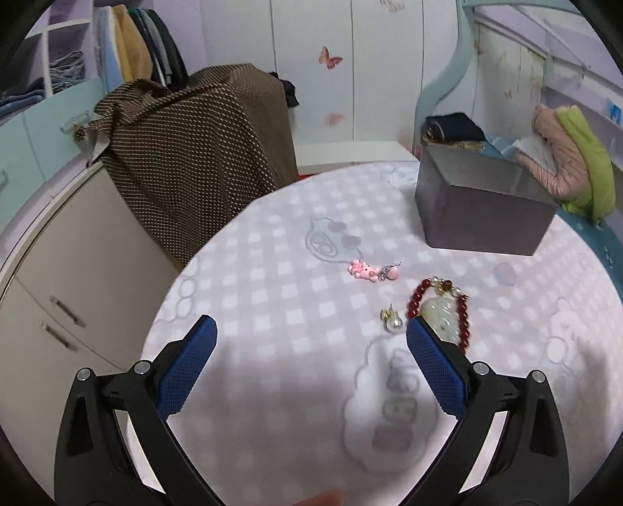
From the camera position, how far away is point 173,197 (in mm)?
619

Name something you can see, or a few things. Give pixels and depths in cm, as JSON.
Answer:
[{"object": "grey box", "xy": [482, 209], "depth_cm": 16.4}, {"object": "pale green pendant", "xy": [440, 317], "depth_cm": 14.9}, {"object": "checked desk", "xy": [273, 296], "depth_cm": 18.3}, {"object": "pearl earring", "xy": [392, 320], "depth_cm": 15.8}, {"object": "pink charm", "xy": [368, 271], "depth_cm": 18.6}]

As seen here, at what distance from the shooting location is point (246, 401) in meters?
0.125

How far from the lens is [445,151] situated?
21.4 cm

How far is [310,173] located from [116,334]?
1011 millimetres

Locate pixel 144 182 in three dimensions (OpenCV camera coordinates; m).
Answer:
(-0.502, -0.204, 0.569)

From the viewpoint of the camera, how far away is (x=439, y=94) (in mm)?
1009

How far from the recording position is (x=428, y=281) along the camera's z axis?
17.1 cm

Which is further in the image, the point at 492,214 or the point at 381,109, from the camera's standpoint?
the point at 381,109

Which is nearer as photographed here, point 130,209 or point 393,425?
point 393,425

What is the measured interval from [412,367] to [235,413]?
0.381ft

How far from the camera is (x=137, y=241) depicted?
0.651m

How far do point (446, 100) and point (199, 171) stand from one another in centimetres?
136.7

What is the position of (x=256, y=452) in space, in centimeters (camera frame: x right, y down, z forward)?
(-3.3, 11.8, 10.0)

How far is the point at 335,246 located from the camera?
216 millimetres

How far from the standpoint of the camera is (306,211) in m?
0.258

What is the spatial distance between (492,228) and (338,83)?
120.8 cm

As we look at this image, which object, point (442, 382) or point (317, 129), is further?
point (317, 129)
